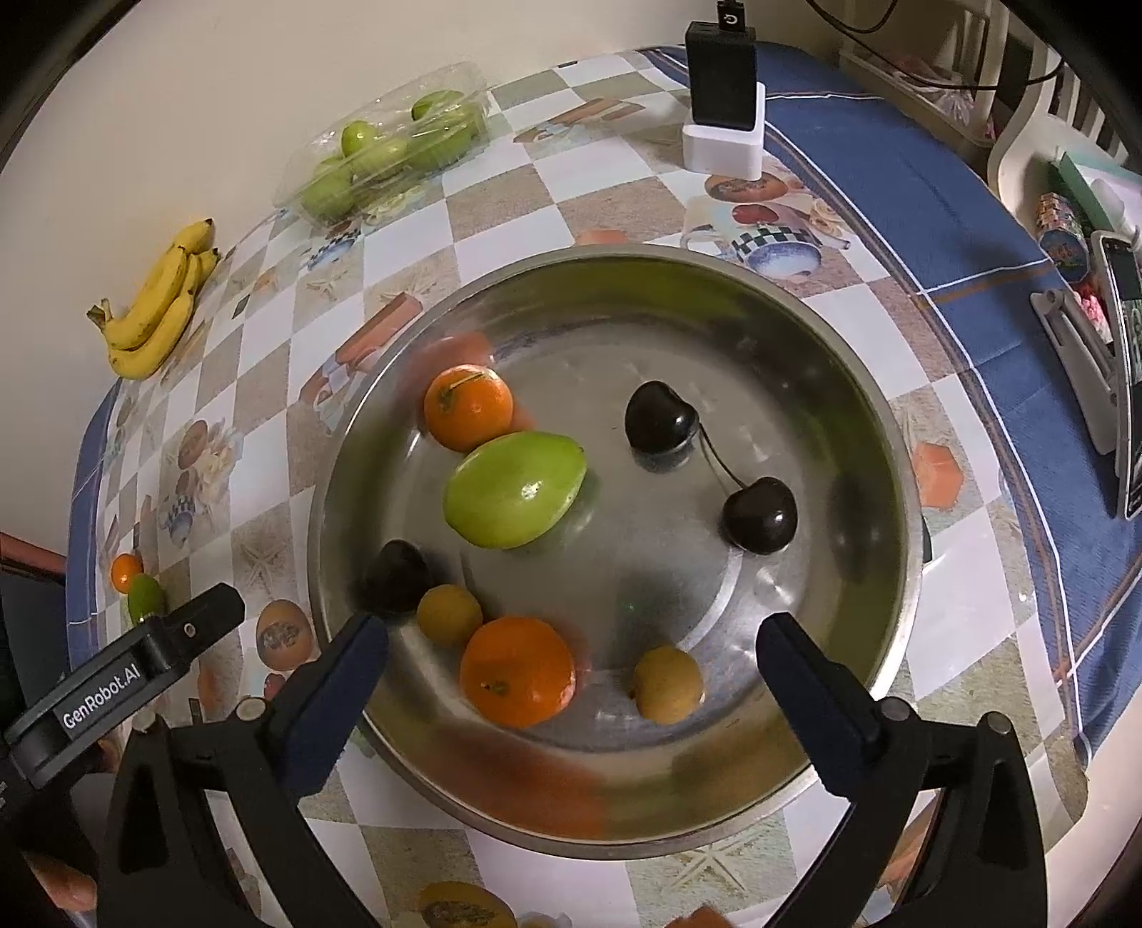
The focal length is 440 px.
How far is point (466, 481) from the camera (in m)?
0.15
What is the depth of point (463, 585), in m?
0.18
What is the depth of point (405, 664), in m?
0.17
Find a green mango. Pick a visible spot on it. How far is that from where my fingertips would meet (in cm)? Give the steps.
Where the fingertips would meet: at (572, 611), depth ≈ 12.9 cm
Green mango: at (517, 485), depth ≈ 14.7 cm
Forward = object depth − fingertip depth = 14.7 − 12.9 = 1.8 cm
Right of the fingertips ≈ -1.8 cm
Down from the fingertips ≈ -3.8 cm
Total distance = √(forward² + right² + down²) = √(1.8² + (-1.8)² + (-3.8)²) = 4.6 cm
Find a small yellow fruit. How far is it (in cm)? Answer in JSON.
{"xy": [450, 617], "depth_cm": 15.5}
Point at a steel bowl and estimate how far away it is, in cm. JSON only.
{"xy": [636, 568], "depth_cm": 16.3}
